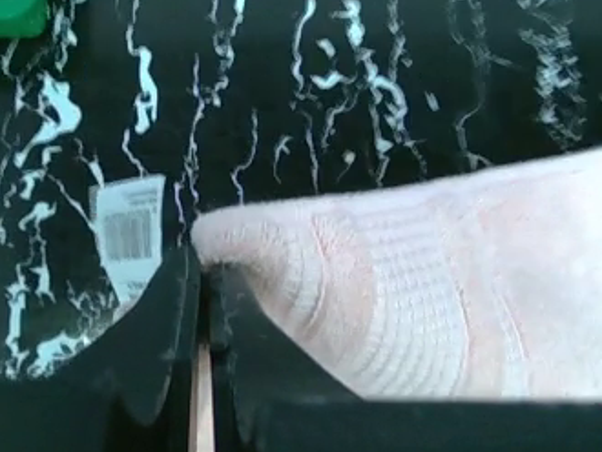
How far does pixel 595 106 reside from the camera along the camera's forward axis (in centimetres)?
43.0

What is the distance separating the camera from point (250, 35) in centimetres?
42.1

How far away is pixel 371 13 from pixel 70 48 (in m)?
0.18

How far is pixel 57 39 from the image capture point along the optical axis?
0.41 m

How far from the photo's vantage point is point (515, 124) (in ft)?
1.40

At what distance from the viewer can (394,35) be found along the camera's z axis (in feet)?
1.40

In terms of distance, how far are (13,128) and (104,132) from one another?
2.16 inches

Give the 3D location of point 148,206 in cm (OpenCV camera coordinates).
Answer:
(-8.8, -1.1, 40.3)

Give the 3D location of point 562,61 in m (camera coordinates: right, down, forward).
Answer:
(0.153, -0.098, 0.432)

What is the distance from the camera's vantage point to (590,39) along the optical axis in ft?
1.43

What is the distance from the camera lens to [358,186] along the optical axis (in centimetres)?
41.3

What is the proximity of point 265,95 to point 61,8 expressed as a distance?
0.14 meters

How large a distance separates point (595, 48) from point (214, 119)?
23.0 centimetres

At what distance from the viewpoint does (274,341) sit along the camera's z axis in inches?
3.76

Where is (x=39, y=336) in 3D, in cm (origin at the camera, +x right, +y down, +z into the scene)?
(-14.7, 6.2, 38.9)

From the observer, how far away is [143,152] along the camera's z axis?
16.02 inches

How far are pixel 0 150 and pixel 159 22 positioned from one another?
0.12m

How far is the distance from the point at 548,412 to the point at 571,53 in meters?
0.44
